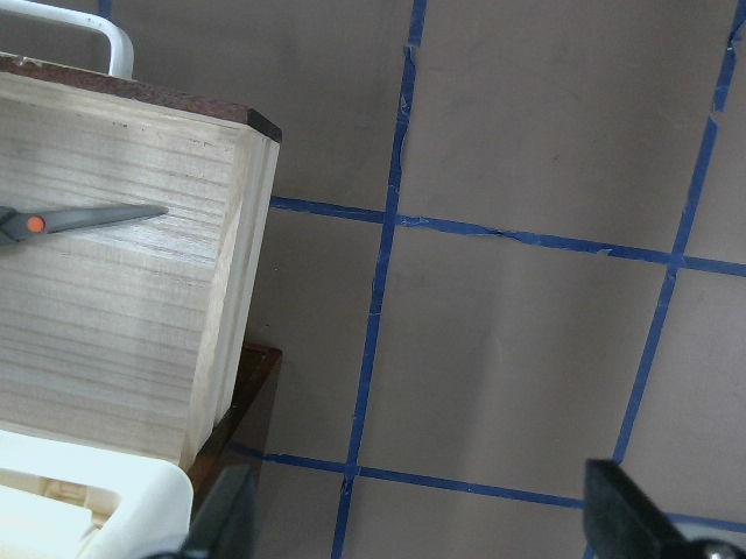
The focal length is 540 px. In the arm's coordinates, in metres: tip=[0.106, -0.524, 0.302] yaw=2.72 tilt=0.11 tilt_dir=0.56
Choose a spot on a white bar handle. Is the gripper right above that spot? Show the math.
White bar handle: at (122, 52)
Going straight down, the gripper lands at: (412, 282)
Error right in the picture ≈ -0.162 m
Error up in the picture ≈ 0.160 m
Picture right, in the arm's axes = (cos(yaw), sin(yaw)) = (cos(2.72), sin(2.72)) = (-0.912, 0.409)
Picture up, in the arm's axes = (-sin(yaw), cos(yaw)) = (-0.409, -0.912)
Move = error right × picture right + error up × picture up = -0.162 × (-0.912, 0.409) + 0.160 × (-0.409, -0.912) = (0.082, -0.212) m
Goal = tip + move = (0.106, -0.524) + (0.082, -0.212) = (0.188, -0.736) m
Length of the move = √(0.082² + (-0.212)²) = 0.227 m
Lined up (within 0.02 m)? 0.227 ≥ 0.02, so no
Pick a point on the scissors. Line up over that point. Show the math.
Scissors: at (19, 226)
Going straight down, the gripper lands at: (412, 282)
Error right in the picture ≈ -0.253 m
Error up in the picture ≈ 0.062 m
Picture right, in the arm's axes = (cos(yaw), sin(yaw)) = (cos(2.72), sin(2.72)) = (-0.912, 0.409)
Picture up, in the arm's axes = (-sin(yaw), cos(yaw)) = (-0.409, -0.912)
Move = error right × picture right + error up × picture up = -0.253 × (-0.912, 0.409) + 0.062 × (-0.409, -0.912) = (0.205, -0.160) m
Goal = tip + move = (0.106, -0.524) + (0.205, -0.160) = (0.311, -0.684) m
Length of the move = √(0.205² + (-0.160)²) = 0.260 m
Lined up before moving (within 0.02 m)? 0.260 ≥ 0.02, so no
